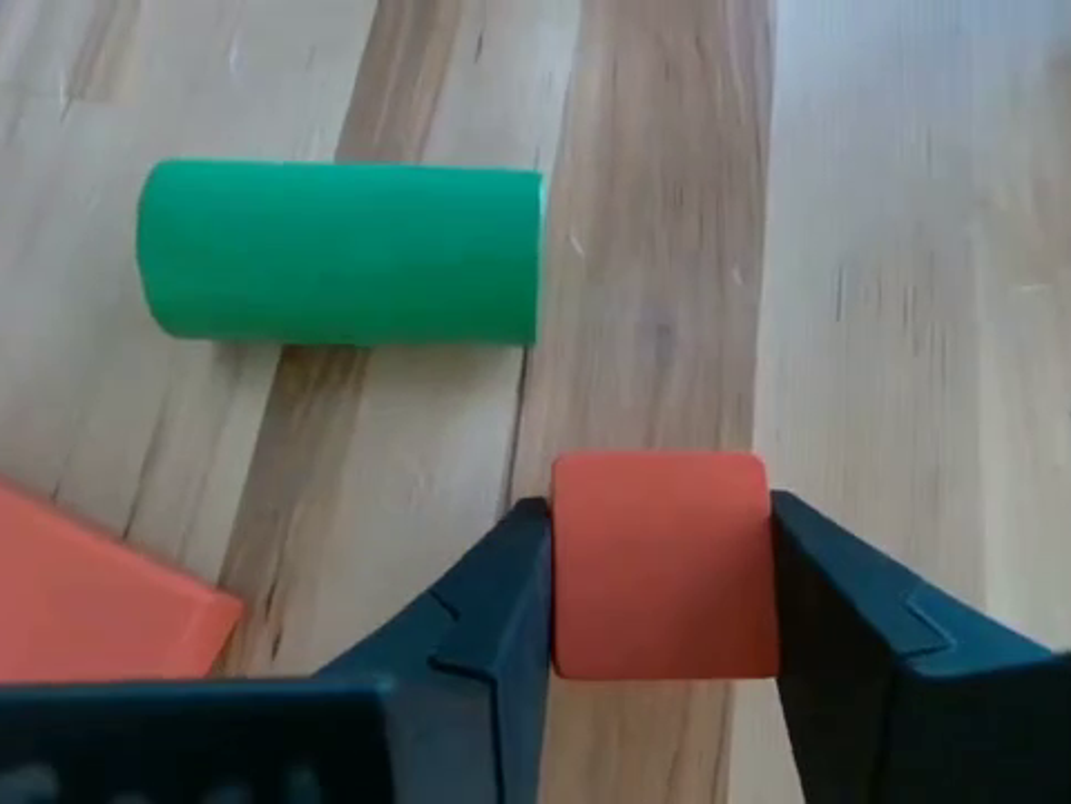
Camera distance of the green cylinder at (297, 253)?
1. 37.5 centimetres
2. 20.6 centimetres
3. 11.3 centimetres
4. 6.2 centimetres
3
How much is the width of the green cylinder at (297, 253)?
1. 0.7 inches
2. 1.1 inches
2
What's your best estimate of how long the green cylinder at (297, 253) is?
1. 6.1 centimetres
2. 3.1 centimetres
1
